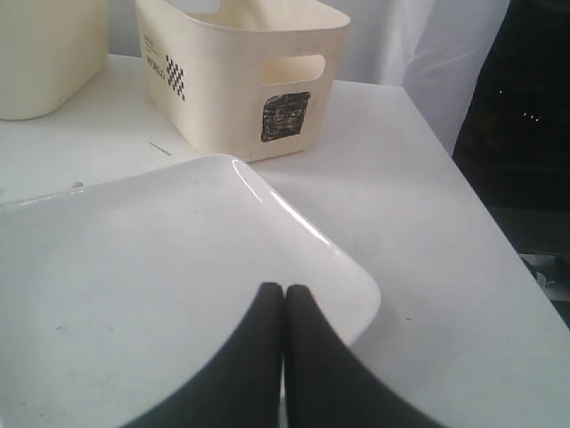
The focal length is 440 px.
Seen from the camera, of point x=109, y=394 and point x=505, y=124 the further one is point x=505, y=124.
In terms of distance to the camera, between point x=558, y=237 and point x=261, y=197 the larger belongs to point x=558, y=237.
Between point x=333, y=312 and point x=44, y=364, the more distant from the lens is point x=333, y=312.
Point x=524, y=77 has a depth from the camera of 102.9 centimetres.
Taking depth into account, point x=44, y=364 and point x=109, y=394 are 4.8 centimetres apart.
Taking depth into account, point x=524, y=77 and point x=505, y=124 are 11.2 centimetres apart.
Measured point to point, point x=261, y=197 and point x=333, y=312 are 14.3 centimetres apart.
